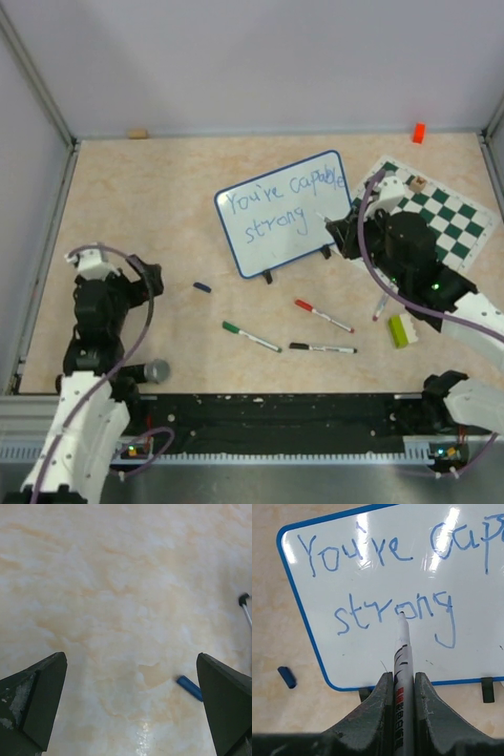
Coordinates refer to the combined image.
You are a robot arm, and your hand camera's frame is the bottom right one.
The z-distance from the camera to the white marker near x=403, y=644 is 0.157 meters.
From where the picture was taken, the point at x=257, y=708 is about 0.456 meters away.
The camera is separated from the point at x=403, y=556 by 0.298 meters.
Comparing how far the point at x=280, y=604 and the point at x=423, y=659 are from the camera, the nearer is the point at x=423, y=659.
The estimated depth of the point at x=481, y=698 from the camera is 0.333 meters.
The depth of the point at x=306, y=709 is 0.421 meters.
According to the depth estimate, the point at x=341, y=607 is 0.344 meters from the camera.
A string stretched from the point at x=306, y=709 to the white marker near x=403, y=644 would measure 0.306 meters.
